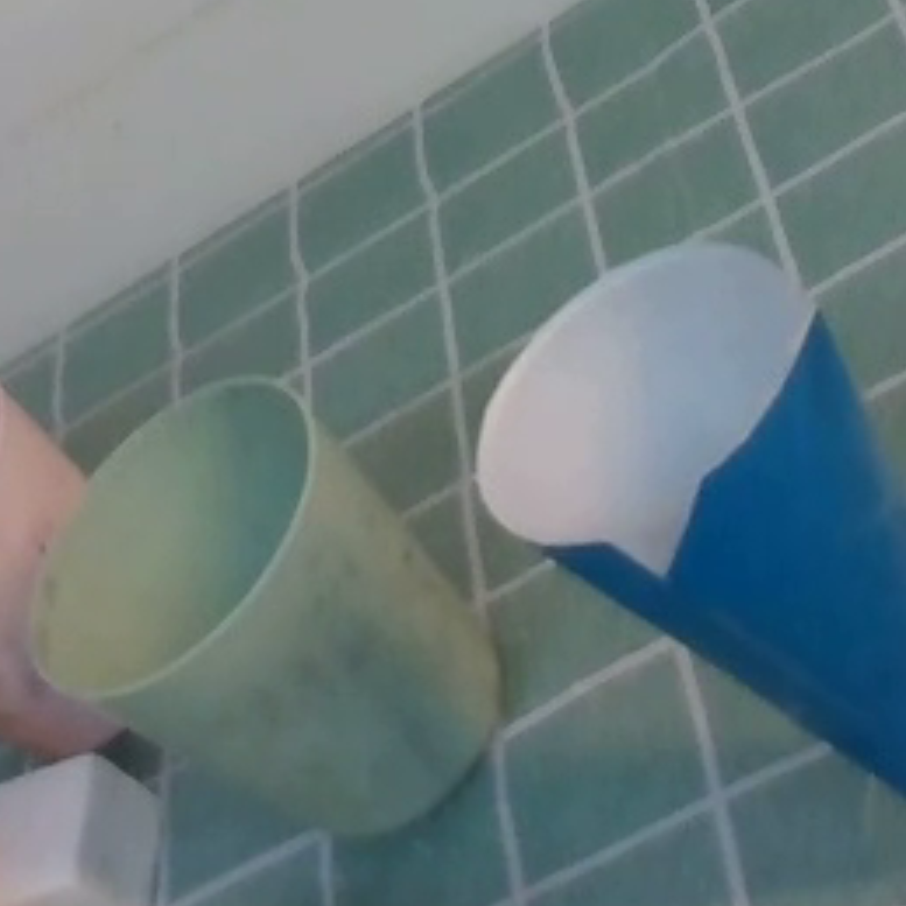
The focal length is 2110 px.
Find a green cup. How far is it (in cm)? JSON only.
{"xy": [274, 673], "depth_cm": 42.8}
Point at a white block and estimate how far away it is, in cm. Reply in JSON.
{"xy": [71, 830], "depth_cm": 50.0}
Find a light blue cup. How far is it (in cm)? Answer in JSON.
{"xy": [676, 439], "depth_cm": 35.2}
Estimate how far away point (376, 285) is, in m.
0.625
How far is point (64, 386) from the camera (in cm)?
69.1
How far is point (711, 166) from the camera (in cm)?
56.8
